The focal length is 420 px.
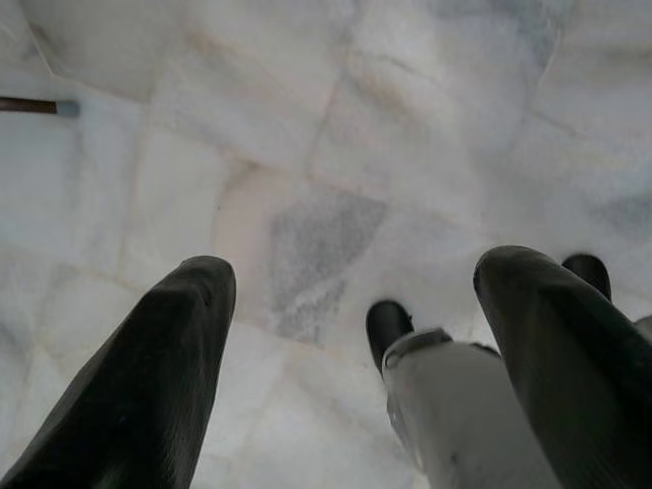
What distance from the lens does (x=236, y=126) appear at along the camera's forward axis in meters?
0.628

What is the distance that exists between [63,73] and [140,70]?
0.417 feet

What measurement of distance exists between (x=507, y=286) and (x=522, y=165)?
0.579 metres

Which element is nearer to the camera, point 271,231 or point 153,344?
point 153,344

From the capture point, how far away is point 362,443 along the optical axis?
0.639 metres

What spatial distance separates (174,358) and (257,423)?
65.1cm

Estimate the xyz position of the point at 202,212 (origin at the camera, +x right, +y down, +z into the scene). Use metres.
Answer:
(-0.196, -0.049, 0.638)

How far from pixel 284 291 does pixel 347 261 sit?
107 millimetres

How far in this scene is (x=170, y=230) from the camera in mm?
644

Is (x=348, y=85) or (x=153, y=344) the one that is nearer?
(x=153, y=344)

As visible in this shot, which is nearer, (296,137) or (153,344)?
(153,344)

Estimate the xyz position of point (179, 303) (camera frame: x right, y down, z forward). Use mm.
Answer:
(-26, 10, 72)

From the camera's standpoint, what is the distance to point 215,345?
0.086 metres

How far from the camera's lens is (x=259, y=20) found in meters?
0.619

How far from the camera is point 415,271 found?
61.7cm

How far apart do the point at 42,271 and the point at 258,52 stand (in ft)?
1.612

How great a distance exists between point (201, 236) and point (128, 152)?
0.175 m

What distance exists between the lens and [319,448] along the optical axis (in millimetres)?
645

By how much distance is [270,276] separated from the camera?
63.5 cm

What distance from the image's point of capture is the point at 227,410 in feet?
2.145

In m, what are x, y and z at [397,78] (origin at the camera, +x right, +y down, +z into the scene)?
(0.099, -0.243, 0.606)
